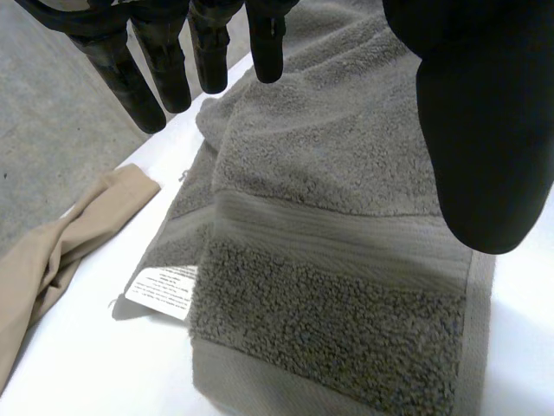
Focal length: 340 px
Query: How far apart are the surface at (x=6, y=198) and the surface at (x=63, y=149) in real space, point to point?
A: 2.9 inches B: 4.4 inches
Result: B: 4.4 inches
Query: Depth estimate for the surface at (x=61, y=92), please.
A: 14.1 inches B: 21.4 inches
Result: B: 21.4 inches
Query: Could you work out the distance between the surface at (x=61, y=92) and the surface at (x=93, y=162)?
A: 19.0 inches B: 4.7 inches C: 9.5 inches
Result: B: 4.7 inches
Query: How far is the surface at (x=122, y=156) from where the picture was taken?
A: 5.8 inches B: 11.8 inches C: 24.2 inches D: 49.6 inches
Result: C: 24.2 inches
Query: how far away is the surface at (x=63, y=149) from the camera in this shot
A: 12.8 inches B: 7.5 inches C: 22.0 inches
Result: C: 22.0 inches
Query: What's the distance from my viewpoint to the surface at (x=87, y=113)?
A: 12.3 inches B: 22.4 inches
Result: B: 22.4 inches
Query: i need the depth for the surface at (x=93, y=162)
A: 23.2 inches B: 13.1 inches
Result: A: 23.2 inches
